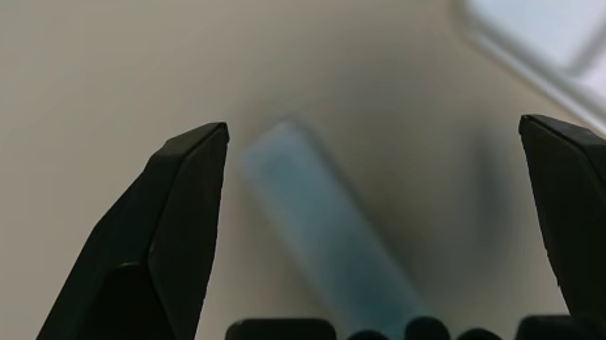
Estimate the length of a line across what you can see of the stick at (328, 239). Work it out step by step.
Real size ≈ 2.8 cm
Edges: (295, 260), (365, 216)
Size in pixels = √((365 − 295)² + (260 − 216)²) = 83 px
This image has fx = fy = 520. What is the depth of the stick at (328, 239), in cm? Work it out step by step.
Depth = focal length × real size ÷ size in pixels = 520 × 2.8 ÷ 83 = 17.5 cm
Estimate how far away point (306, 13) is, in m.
0.190
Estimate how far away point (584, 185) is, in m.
0.093
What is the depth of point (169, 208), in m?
0.090
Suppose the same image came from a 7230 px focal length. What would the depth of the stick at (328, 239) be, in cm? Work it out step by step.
Depth = focal length × real size ÷ size in pixels = 7230 × 2.8 ÷ 83 = 243.9 cm
